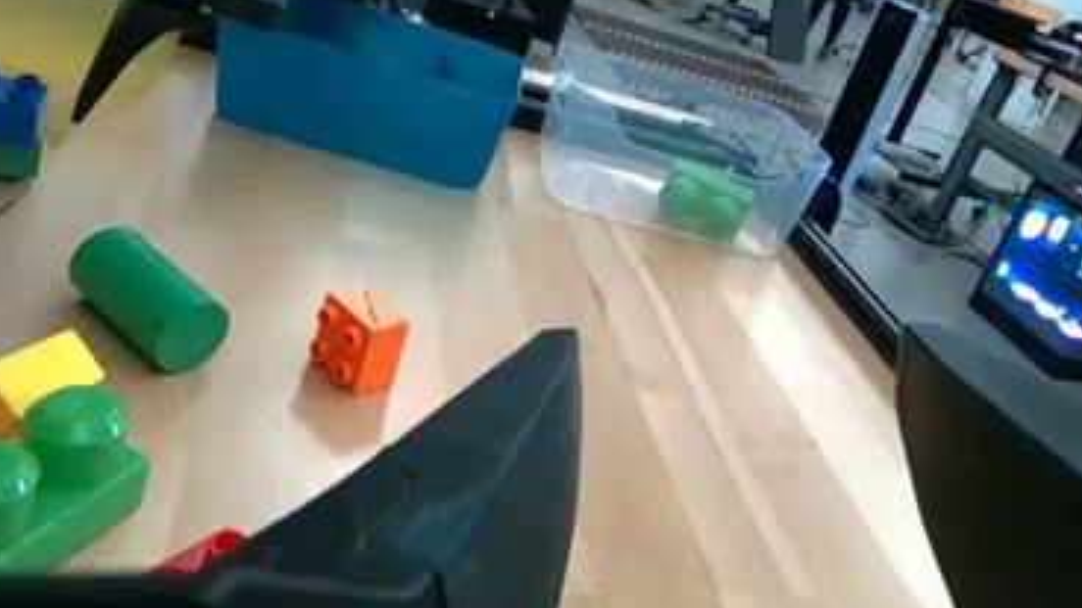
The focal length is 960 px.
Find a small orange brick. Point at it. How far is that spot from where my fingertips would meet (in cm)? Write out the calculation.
Where the fingertips would meet: pixel (731, 373), depth ≈ 10.9 cm
Small orange brick: pixel (354, 342), depth ≈ 37.7 cm
Forward = object depth - fingertip depth = 37.7 - 10.9 = 26.8 cm
Right of the fingertips ≈ -12.3 cm
Down from the fingertips ≈ 3.3 cm
Total distance = sqrt(forward^2 + right^2 + down^2) = sqrt(26.8^2 + (-12.3)^2 + 3.3^2) = 29.7 cm
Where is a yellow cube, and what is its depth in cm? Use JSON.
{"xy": [22, 389], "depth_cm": 27.7}
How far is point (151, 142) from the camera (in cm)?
52.5
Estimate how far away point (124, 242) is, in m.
0.368
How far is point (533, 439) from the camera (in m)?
0.080
